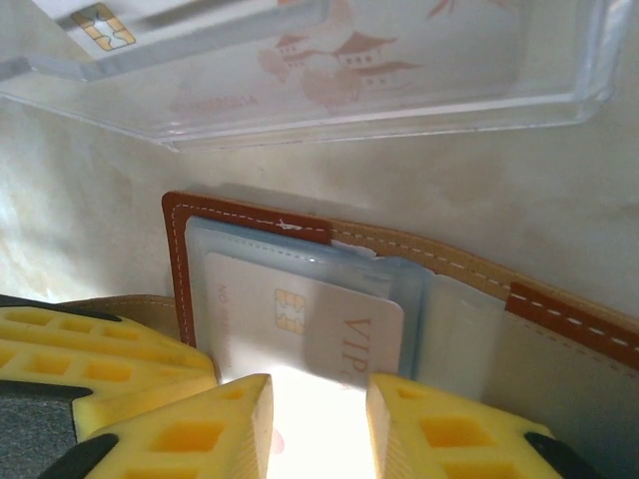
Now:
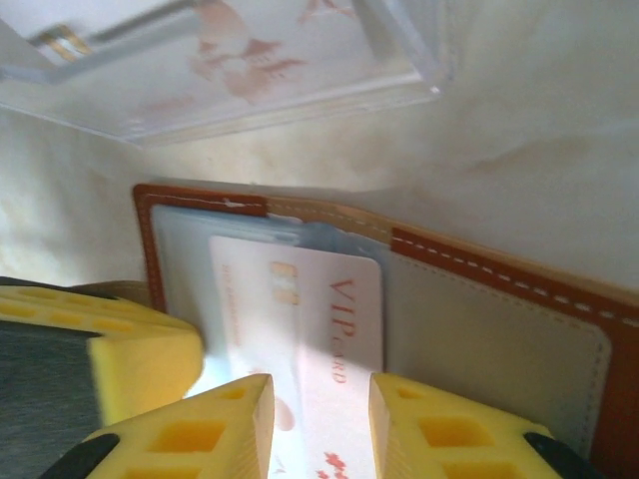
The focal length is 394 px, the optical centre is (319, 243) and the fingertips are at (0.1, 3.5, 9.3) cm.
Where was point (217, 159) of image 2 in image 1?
[271, 171]
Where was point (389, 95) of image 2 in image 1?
[517, 115]
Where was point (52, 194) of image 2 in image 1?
[68, 191]
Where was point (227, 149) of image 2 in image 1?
[286, 160]
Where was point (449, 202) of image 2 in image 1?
[574, 249]
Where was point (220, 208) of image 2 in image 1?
[272, 228]
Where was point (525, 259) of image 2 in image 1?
out of view
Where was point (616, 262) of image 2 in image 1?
out of view
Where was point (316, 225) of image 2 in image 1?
[393, 260]
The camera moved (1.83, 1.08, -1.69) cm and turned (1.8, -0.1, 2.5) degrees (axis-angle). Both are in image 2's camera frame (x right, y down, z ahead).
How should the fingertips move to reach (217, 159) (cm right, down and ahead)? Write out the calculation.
In image 1: (271, 171)
Lens distortion: small
Corrected for the turn = (271, 171) rotated by (-1.8, 0.1, -2.5) degrees = (269, 186)
Disparity in x = 269 - 217 = 52 px
Pixels from centre = 269 - 319 = -50 px
Depth = (focal length * move right - pixels from centre * move ahead) / disparity = (394 * 1.83 - (-50) * (-1.69)) / 52 = (721.02 - 84.5) / 52 = 636.52 / 52 = 12.2 cm
Right of the camera = (x - centre x) * depth / focal length = (217 - 319) * 12.2 / 394 = -3.2 cm
Down from the camera = (y - centre y) * depth / focal length = (159 - 243) * 12.2 / 394 = -2.6 cm
Offset = (right, down, depth) - fingertips = (-3.2, -2.6, 12.2) - (0.1, 3.5, 9.3) = (-3.3, -6.1, 2.9) cm
Would the fingertips close on that exact spot? no
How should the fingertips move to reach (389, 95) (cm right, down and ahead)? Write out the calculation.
In image 1: (517, 115)
Lens distortion: small
Corrected for the turn = (517, 115) rotated by (-1.8, 0.1, -2.5) degrees = (510, 120)
Disparity in x = 510 - 389 = 121 px
Pixels from centre = 510 - 319 = 191 px
Depth = (focal length * move right - pixels from centre * move ahead) / disparity = (394 * 1.83 - 191 * (-1.69)) / 121 = (721.02 - (-322.79)) / 121 = 1043.81 / 121 = 8.6 cm
Right of the camera = (x - centre x) * depth / focal length = (389 - 319) * 8.6 / 394 = 1.5 cm
Down from the camera = (y - centre y) * depth / focal length = (95 - 243) * 8.6 / 394 = -3.2 cm
Offset = (right, down, depth) - fingertips = (1.5, -3.2, 8.6) - (0.1, 3.5, 9.3) = (1.4, -6.7, -0.7) cm
Would the fingertips close on that exact spot? no
